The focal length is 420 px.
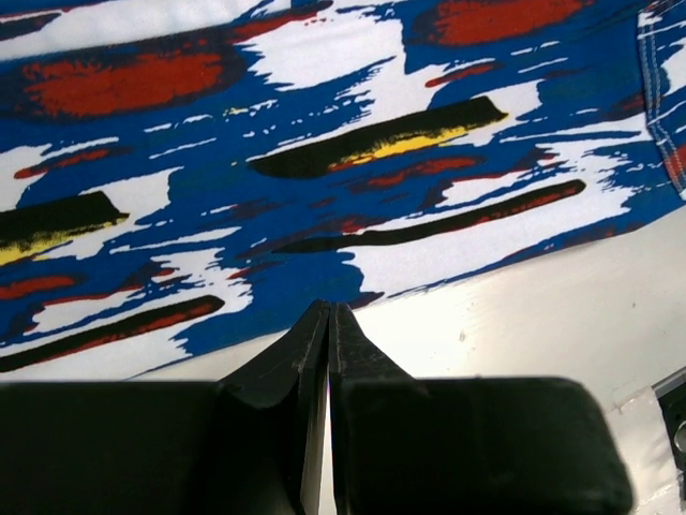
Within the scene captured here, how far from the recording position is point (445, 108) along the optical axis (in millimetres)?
258

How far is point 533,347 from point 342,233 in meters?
0.168

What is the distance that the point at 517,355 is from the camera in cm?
30.2

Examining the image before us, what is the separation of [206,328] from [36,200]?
10.7 centimetres

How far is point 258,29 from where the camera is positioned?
0.743 ft

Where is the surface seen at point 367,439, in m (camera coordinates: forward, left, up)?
(0.031, -0.002, -0.013)

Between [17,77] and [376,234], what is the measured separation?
0.199 metres

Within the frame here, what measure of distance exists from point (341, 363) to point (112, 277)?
0.602 feet

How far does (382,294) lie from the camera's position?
267 mm

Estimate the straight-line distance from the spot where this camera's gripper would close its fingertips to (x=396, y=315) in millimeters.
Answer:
131

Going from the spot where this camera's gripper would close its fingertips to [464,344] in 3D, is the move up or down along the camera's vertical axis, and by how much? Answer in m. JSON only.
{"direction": "down", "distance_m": 0.040}

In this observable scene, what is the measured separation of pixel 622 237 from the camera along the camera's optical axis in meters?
0.314

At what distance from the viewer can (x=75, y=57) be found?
0.206m

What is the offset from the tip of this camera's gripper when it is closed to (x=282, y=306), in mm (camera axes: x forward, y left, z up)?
(101, 32, -9)

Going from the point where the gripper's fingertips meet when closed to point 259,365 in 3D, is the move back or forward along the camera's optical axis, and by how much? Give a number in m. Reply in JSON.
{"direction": "back", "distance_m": 0.061}

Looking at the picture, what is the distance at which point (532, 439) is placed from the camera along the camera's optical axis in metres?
0.031

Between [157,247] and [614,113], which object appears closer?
[157,247]

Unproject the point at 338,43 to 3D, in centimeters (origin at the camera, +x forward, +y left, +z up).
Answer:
(23.8, 0.4, 12.6)

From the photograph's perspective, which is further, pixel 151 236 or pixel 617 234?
pixel 617 234

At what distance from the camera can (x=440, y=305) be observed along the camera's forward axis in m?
0.281

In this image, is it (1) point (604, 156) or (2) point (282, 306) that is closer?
(2) point (282, 306)

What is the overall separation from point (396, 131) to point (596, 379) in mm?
247

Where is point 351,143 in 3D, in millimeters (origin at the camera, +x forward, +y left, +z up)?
(247, -3, 71)

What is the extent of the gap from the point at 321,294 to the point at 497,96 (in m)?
0.168

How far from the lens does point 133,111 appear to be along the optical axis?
21.5 centimetres
